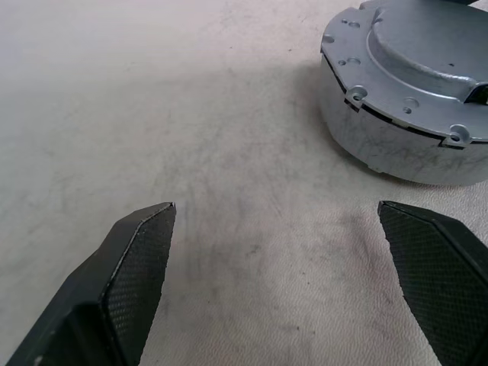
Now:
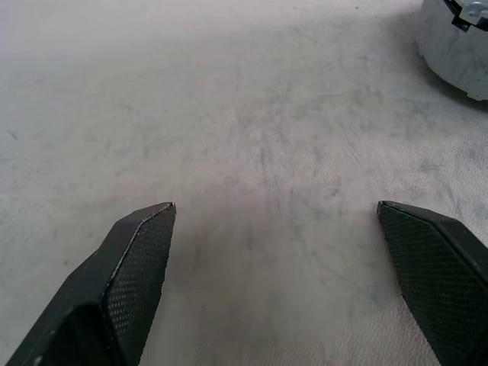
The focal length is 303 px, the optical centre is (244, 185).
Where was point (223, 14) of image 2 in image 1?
[160, 54]
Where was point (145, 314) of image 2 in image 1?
on the gripper
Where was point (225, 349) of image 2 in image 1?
out of view
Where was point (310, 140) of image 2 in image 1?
[235, 192]
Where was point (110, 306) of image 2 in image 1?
on the gripper
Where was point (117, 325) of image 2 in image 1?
on the gripper
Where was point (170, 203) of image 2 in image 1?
on the gripper
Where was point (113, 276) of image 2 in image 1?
on the gripper
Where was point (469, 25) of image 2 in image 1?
moved
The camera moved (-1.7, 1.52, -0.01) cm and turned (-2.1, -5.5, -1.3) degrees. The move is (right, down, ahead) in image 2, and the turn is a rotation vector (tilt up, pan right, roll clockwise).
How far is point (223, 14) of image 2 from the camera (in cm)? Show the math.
In image 1: (160, 54)
Lens distortion: small
With the camera's turn undone = (160, 54) rotated by (2.1, 5.5, 1.3) degrees = (193, 42)
Disparity in x = 193 - 223 = -30 px
Pixels from centre = 193 - 244 = -51 px
Depth = (focal length * move right - pixels from centre * move ahead) / disparity = (303 * (-1.7) - (-51) * (-0.01)) / (-30) = (-515.1 - 0.51) / (-30) = -515.61 / (-30) = 17.2 cm
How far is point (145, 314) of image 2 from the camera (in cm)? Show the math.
In image 1: it moves with the camera, so can't triangulate
Depth by eye ≈ 7.4 cm
